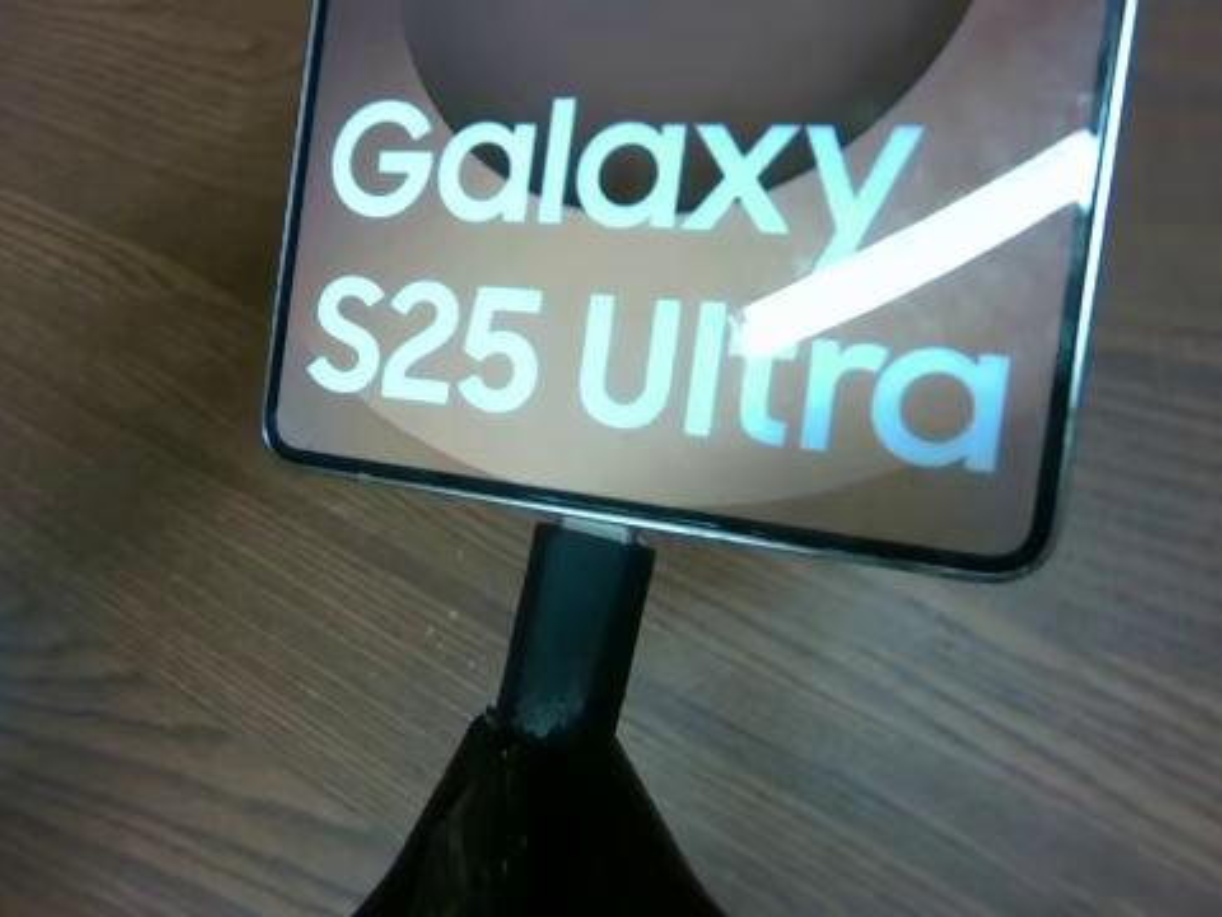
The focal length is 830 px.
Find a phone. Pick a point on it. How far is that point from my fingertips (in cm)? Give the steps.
Where the fingertips would meet: at (558, 758), depth ≈ 9.5 cm
Phone: at (696, 230), depth ≈ 7.5 cm
Forward = object depth − fingertip depth = 7.5 − 9.5 = -2.0 cm
Right of the fingertips ≈ 1.2 cm
Down from the fingertips ≈ -5.5 cm
Straight-line distance = √(forward² + right² + down²) = √((-2.0)² + 1.2² + (-5.5)²) = 6.0 cm
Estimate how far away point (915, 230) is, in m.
0.070
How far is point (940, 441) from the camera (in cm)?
6.8
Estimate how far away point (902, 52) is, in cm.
7.1
